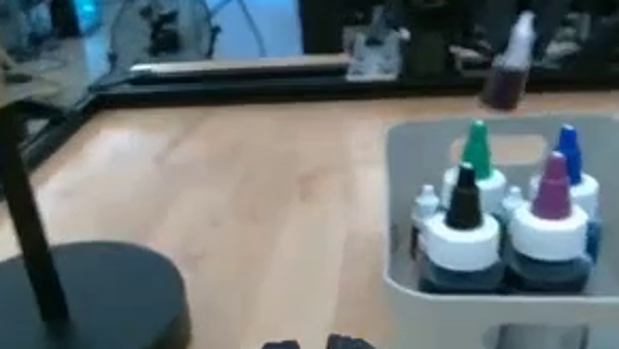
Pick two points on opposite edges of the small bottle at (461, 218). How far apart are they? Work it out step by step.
Physical size ≈ 5.0 cm
Endpoints: (461, 167), (461, 294)
Size in pixels = 294 - 167 = 127 px
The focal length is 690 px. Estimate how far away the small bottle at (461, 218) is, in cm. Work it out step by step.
Distance = focal length * physical size / size in pixels = 690 * 5.0 / 127 = 27.2 cm
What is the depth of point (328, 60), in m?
0.79
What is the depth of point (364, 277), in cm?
42.9
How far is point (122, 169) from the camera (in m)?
0.62
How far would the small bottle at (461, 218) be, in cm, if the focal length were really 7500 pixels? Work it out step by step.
Distance = focal length * physical size / size in pixels = 7500 * 5.0 / 127 = 295.3 cm
